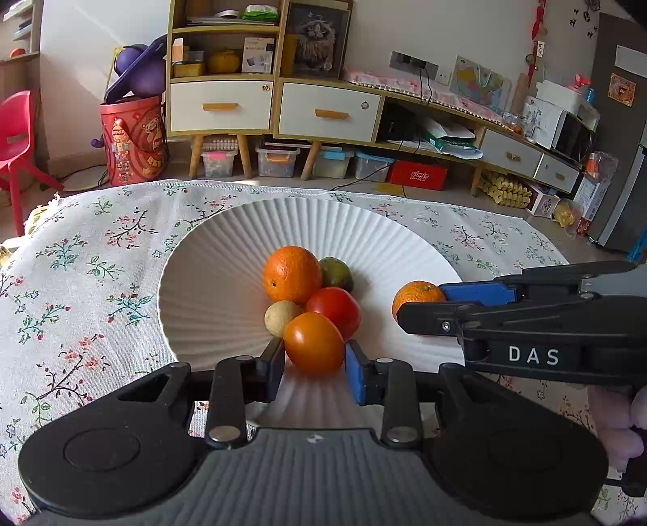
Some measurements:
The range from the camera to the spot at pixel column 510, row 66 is 107.1 cm.
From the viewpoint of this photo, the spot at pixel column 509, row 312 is 9.7 cm away.
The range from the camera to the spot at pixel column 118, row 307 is 18.8 cm.
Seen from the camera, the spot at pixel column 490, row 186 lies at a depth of 136.9 cm.
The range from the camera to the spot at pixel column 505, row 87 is 116.1 cm.
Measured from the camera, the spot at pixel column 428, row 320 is 15.1 cm away.
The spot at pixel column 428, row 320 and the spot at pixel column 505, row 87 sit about 176.9 cm from each other.
